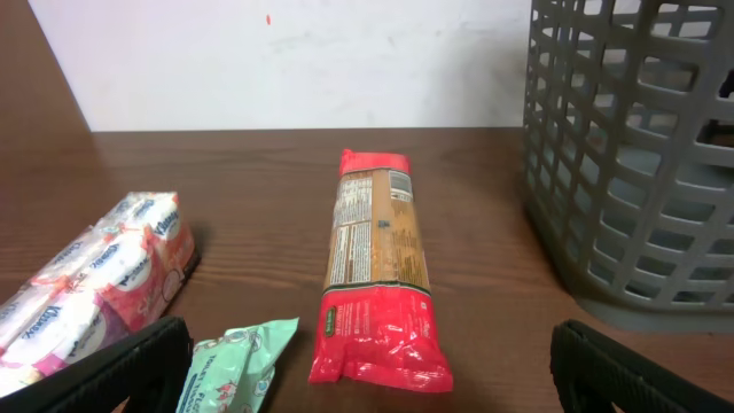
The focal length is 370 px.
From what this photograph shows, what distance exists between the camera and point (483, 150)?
1.768 ft

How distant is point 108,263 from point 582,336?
0.963ft

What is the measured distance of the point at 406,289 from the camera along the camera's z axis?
0.917 ft

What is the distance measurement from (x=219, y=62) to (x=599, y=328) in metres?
0.590

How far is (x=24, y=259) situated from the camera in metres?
0.372

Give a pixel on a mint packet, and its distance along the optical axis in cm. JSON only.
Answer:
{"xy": [235, 361], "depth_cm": 21.7}

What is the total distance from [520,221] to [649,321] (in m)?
0.150

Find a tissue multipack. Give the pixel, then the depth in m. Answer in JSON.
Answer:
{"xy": [104, 275], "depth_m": 0.252}

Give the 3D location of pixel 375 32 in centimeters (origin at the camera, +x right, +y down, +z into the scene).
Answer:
(0.8, -25.1, 53.4)

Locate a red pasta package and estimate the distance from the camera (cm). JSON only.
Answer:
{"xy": [377, 275], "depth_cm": 29.1}

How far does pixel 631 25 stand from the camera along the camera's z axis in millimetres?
194

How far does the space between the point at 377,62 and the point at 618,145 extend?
1.365 ft

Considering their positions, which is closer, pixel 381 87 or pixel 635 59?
pixel 635 59

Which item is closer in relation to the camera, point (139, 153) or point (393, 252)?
point (393, 252)

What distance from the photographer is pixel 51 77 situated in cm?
57.3

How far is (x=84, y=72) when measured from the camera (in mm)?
590

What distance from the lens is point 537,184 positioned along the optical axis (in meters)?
0.356

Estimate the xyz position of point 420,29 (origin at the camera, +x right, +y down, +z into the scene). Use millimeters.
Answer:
(72, -253, 528)

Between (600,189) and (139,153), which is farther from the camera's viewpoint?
(139,153)

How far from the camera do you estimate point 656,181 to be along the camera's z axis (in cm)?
19.6
